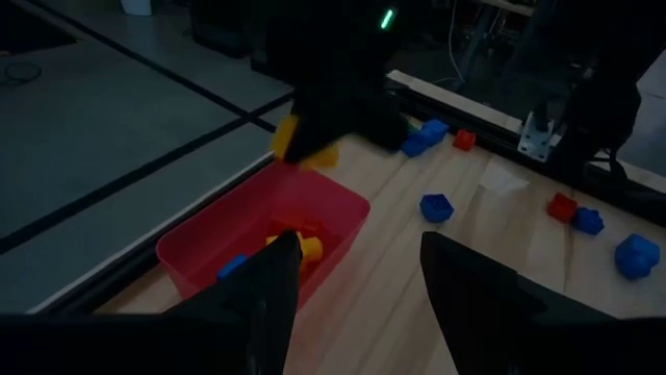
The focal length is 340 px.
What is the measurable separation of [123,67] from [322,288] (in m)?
2.671

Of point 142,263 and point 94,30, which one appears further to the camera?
point 94,30

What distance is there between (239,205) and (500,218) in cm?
36.4

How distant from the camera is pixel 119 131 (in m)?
1.837

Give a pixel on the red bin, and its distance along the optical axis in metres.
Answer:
[208, 242], 0.355 metres

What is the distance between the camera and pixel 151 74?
233.4 cm

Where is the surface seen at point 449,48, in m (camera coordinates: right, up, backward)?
(1.062, 1.330, -3.132)

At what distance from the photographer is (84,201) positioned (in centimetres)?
145.5

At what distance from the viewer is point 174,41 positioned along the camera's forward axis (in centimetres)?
278.9

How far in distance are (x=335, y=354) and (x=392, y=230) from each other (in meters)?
0.177

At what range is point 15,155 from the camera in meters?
1.588

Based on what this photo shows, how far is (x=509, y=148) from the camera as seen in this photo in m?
0.605

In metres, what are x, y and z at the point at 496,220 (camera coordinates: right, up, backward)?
(0.232, -0.042, -0.483)

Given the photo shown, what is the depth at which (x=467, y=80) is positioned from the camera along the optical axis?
2984 mm

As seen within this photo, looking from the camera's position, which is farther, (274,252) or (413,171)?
(413,171)

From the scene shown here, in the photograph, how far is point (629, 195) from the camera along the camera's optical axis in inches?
21.36

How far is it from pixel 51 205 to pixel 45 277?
377 mm

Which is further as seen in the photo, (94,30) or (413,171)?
(94,30)
